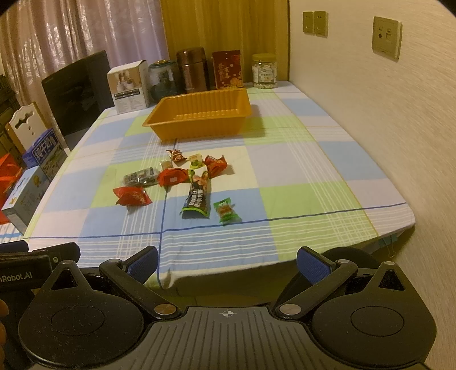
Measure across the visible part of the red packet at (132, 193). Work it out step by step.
Real span ≈ 3.4 cm
Endpoints: (132, 186), (132, 205)
Apparent span = 205 - 186 = 19 px
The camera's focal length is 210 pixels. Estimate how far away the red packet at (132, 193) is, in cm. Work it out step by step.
Distance from the camera = focal length * real span / apparent span = 210 * 3.4 / 19 = 37.6 cm
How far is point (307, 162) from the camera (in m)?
0.425
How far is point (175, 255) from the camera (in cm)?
29.9
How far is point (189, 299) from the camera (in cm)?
30.2
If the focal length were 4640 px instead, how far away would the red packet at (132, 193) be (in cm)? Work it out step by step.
Distance from the camera = focal length * real span / apparent span = 4640 * 3.4 / 19 = 830.3 cm
